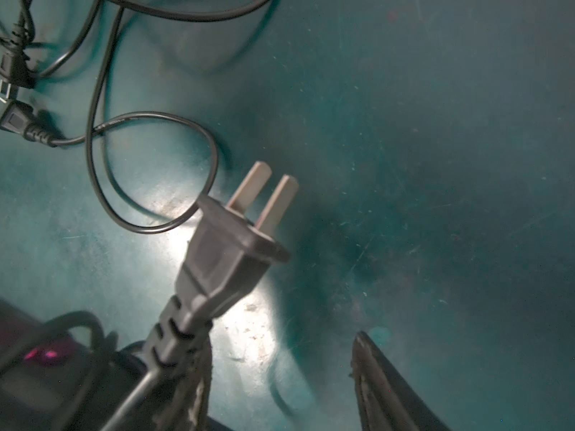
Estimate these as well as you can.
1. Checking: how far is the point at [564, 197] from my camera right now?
About 13.8 cm.
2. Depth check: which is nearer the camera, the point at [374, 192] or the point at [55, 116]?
The point at [374, 192].
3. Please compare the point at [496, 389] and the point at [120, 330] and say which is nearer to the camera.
The point at [496, 389].
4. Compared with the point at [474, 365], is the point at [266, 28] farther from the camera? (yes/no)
Yes.
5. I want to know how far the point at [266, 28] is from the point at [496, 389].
About 25.9 cm.
